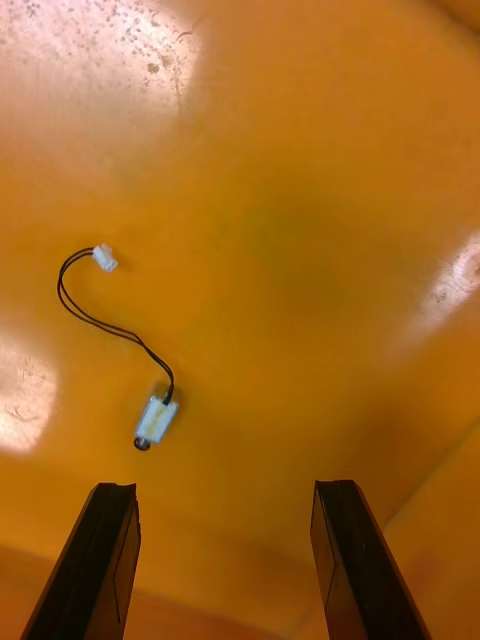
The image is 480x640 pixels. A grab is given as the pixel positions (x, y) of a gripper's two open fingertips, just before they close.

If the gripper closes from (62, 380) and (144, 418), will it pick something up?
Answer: No

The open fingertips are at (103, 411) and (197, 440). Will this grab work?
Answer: Yes

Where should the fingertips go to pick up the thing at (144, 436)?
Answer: [[118, 394], [197, 424]]

